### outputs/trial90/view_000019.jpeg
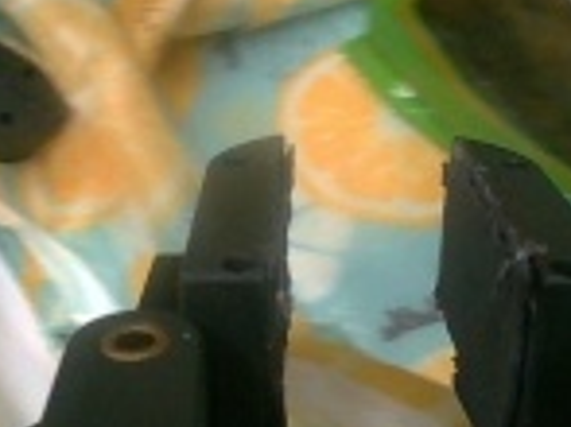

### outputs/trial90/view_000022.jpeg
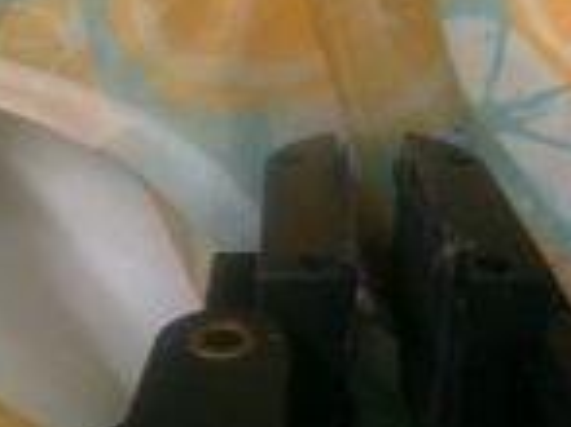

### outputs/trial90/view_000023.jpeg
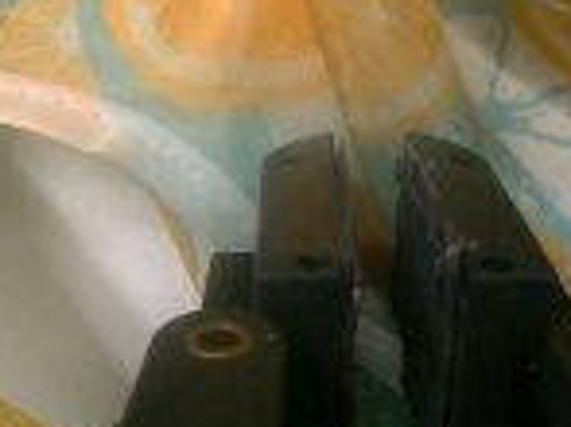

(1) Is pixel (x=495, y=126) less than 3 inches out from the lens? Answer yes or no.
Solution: No
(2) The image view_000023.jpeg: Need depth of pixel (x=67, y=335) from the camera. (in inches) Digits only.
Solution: 4.4
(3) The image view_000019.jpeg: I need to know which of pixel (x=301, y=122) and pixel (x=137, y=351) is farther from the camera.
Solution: pixel (x=301, y=122)
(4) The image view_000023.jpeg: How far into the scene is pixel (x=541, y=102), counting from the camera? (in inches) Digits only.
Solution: 4.8
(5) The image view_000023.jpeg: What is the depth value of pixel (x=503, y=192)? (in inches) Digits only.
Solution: 3.2
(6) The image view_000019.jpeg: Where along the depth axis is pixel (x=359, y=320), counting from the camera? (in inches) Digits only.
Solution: 6.7
